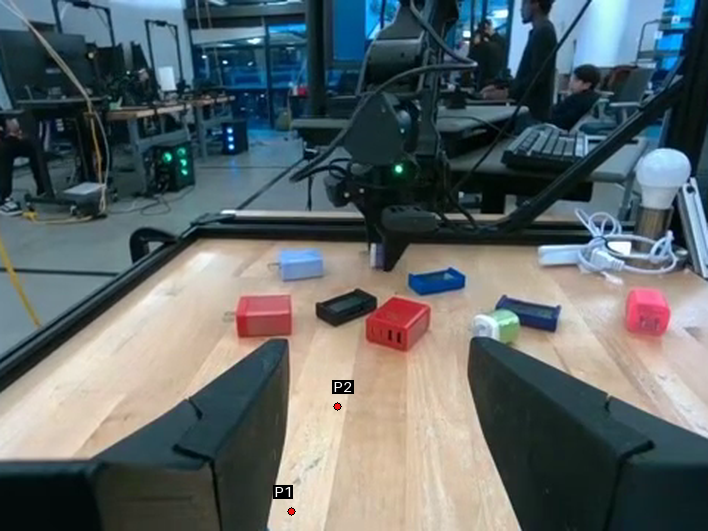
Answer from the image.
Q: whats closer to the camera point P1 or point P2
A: Point P1 is closer.
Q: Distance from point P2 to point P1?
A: roughly 104 mm
